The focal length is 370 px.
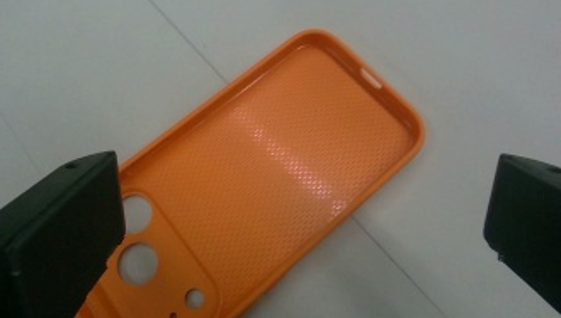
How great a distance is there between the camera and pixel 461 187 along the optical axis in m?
0.156

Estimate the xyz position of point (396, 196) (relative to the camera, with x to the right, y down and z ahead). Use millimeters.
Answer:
(48, 16, 156)

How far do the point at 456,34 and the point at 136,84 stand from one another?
0.155m

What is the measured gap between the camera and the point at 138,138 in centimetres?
16.6

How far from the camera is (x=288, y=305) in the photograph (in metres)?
0.146

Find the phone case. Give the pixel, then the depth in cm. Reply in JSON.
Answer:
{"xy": [266, 189], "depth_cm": 15.6}

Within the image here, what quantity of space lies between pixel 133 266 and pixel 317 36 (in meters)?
0.129

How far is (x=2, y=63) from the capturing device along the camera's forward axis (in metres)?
0.179

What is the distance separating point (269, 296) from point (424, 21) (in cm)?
14.6

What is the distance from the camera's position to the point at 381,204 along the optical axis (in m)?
0.155

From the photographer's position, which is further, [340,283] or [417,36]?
[417,36]

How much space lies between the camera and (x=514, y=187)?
85 mm

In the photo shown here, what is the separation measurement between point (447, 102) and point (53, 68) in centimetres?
19.0

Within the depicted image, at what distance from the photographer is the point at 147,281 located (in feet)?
0.490

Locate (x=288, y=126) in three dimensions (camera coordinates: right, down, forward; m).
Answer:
(0.003, -0.014, 0.163)

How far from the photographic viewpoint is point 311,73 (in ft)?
0.558

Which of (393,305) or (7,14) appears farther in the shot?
(7,14)

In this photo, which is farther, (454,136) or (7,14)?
(7,14)
